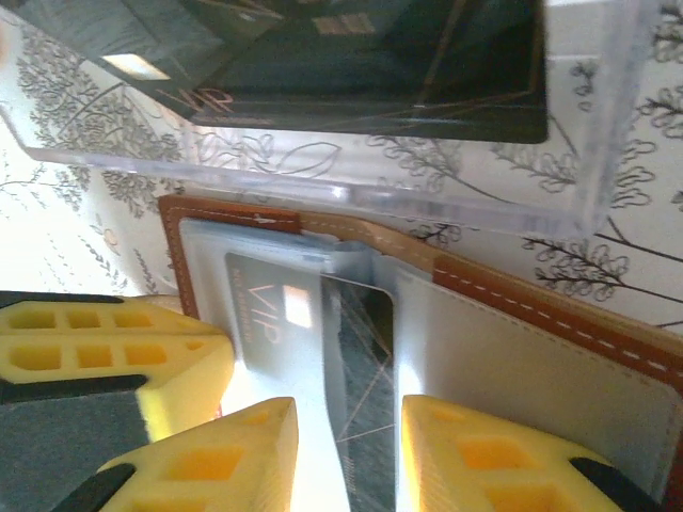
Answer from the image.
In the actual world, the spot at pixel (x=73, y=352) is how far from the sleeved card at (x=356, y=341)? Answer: 7.0 cm.
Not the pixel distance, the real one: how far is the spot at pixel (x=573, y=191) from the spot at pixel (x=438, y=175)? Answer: 2.6 cm.
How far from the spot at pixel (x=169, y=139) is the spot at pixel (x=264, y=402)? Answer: 8.7 cm.
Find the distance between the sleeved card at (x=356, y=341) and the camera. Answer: 10.3 cm.
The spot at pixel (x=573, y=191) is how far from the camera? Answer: 7.7 cm.
